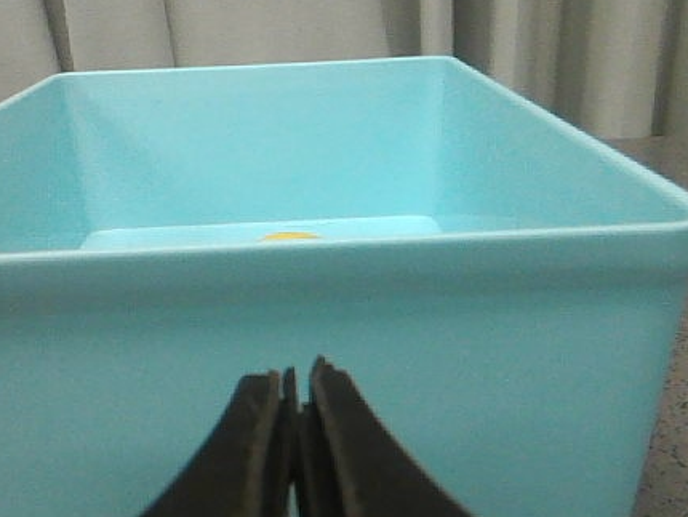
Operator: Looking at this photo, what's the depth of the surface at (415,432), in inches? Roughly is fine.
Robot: roughly 8 in
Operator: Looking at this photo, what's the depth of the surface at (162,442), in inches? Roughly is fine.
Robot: roughly 8 in
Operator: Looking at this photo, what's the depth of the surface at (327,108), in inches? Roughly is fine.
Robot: roughly 19 in
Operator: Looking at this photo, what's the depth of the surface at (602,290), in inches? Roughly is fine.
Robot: roughly 8 in
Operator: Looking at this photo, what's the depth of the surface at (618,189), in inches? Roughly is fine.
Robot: roughly 9 in
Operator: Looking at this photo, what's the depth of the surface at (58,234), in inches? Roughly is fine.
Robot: roughly 17 in
